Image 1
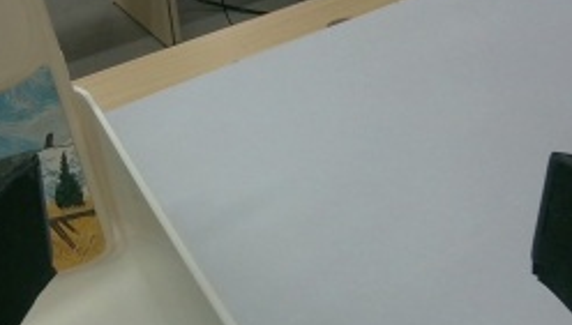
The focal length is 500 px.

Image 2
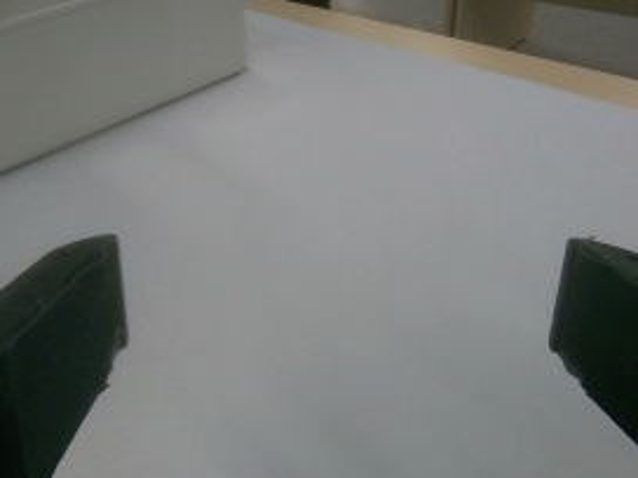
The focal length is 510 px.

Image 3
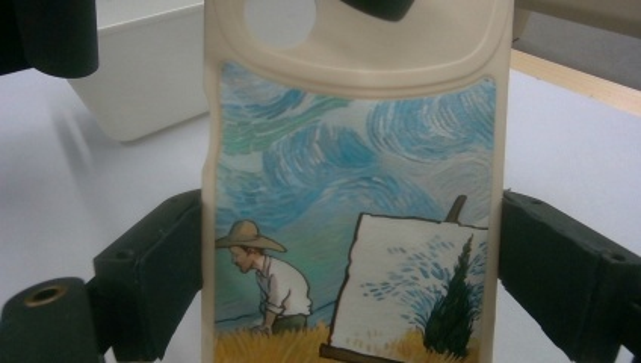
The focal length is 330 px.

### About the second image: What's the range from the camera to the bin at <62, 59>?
32.8 centimetres.

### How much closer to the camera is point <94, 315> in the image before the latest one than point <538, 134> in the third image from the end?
28.3 centimetres.

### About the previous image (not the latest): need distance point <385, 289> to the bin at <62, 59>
26.2 centimetres.

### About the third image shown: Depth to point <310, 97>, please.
7.4 centimetres.

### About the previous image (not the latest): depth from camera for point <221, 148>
35.3 centimetres.

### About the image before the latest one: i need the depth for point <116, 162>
34.6 centimetres.

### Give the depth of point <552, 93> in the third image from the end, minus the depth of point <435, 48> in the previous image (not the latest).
-11.3 centimetres.

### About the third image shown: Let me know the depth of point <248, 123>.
7.4 centimetres.

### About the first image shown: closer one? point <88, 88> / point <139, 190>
Point <139, 190>.

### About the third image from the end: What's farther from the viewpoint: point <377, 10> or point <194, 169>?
Point <377, 10>.

